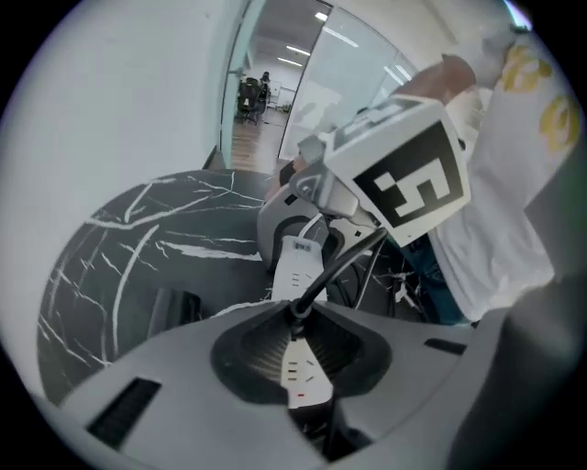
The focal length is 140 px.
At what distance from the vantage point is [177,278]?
0.434 ft

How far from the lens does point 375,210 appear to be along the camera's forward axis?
0.09 metres

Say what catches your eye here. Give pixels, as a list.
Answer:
- black cord (344,262)

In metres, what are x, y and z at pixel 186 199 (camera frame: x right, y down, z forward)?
(-0.184, -0.060, 0.198)

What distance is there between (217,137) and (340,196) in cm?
202.4

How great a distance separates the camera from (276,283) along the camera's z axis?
0.14 m

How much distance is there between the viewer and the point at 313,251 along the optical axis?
0.17m

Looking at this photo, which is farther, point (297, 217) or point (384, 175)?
point (297, 217)

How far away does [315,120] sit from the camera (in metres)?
1.52

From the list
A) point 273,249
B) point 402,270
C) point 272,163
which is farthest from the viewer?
point 272,163

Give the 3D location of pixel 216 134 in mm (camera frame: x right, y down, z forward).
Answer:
(-955, -1244, 1358)

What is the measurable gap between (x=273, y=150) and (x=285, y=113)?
2.50 m

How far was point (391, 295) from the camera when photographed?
208 millimetres

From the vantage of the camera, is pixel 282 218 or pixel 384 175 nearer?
pixel 384 175

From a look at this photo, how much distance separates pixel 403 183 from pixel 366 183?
0.080 ft

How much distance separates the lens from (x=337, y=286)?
18.7 centimetres

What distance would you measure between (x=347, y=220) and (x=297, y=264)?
73mm

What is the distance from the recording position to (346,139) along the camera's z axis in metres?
0.08
